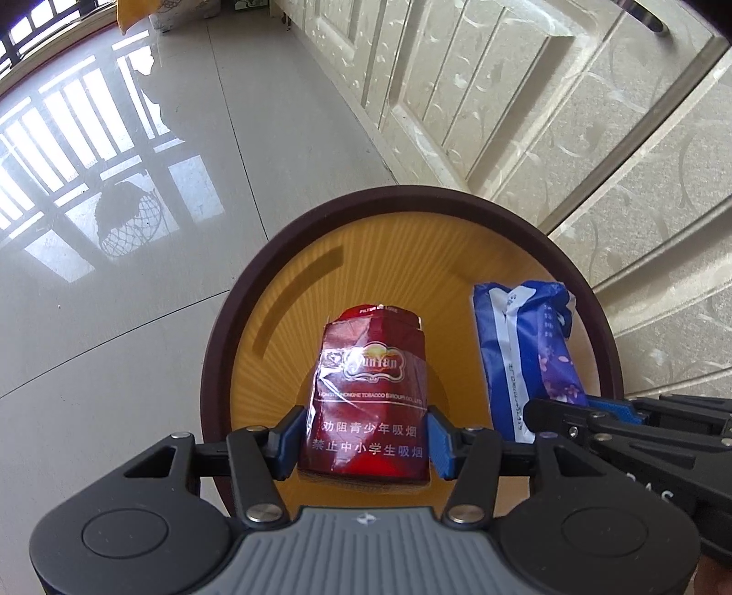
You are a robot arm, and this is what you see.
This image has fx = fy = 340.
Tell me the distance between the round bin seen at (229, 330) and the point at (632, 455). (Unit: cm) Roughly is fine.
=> Straight line: 17 centimetres.
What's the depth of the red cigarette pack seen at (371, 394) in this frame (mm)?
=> Somewhere near 135 millimetres.
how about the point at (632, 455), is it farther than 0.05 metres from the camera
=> yes
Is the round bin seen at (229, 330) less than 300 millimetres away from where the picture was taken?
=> yes
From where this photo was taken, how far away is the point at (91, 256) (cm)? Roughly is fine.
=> It's 41 centimetres away.
